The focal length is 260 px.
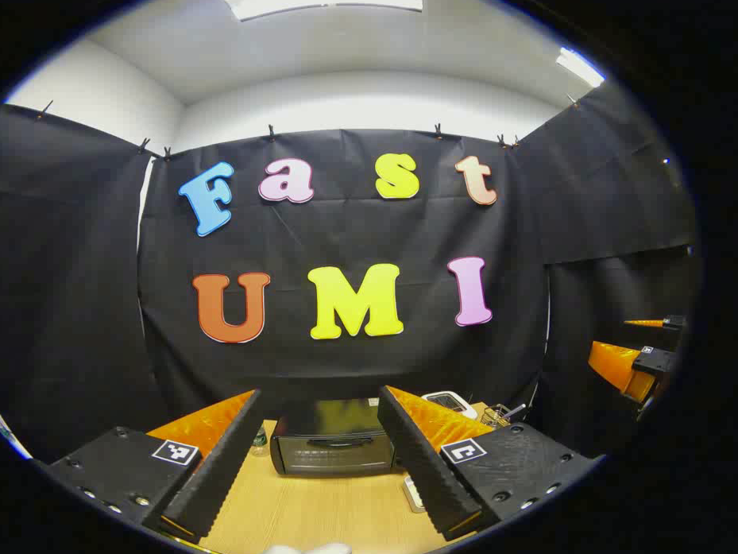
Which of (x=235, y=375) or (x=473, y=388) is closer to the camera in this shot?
(x=235, y=375)

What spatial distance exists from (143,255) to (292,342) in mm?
736

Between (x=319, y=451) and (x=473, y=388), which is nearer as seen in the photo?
(x=319, y=451)

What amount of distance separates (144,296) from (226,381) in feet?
1.67

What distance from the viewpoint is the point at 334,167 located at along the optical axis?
0.92 meters

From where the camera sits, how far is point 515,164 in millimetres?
951

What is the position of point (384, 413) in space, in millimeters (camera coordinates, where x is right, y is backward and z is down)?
(13, -133, 93)

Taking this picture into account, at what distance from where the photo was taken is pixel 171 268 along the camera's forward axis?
753 millimetres

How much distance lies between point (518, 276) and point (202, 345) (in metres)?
1.25

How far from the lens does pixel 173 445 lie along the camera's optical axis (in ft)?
0.17

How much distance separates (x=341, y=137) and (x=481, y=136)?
0.78m

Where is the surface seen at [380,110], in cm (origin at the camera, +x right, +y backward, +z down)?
(11.3, -106.6, -99.1)

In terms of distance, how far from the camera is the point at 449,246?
3.103ft

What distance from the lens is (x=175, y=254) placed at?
76.5cm

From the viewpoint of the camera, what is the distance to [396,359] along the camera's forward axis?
849 millimetres

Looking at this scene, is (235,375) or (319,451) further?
(235,375)

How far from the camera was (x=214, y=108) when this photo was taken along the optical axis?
1.11m

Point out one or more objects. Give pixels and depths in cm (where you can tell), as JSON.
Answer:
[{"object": "wooden worktop", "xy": [318, 515]}, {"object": "small bottle", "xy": [259, 442]}, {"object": "electric oven", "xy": [334, 445], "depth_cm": 40.9}, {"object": "wire basket", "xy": [495, 416]}]
